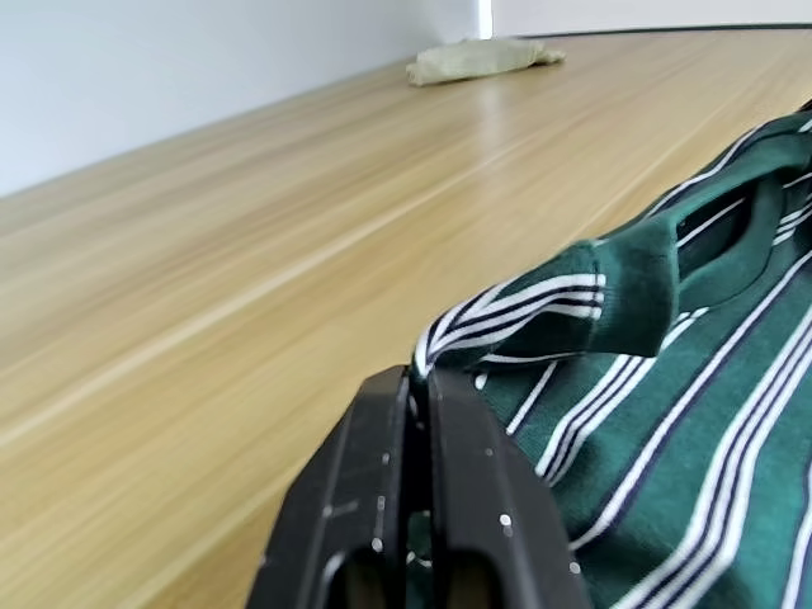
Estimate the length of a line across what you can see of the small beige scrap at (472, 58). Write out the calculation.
True size: about 19.5 cm
Endpoints: (408, 68), (545, 47)
Apparent size = sqrt((545 - 408)^2 + (68 - 47)^2) = 139 px
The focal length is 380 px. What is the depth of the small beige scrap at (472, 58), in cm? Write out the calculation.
Distance = focal length * true size / apparent size = 380 * 19.5 / 139 = 53.3 cm
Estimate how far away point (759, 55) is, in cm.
44.0
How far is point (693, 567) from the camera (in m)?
0.097
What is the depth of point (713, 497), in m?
0.108
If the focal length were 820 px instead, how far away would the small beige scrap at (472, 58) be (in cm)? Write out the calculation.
Distance = focal length * true size / apparent size = 820 * 19.5 / 139 = 115.0 cm
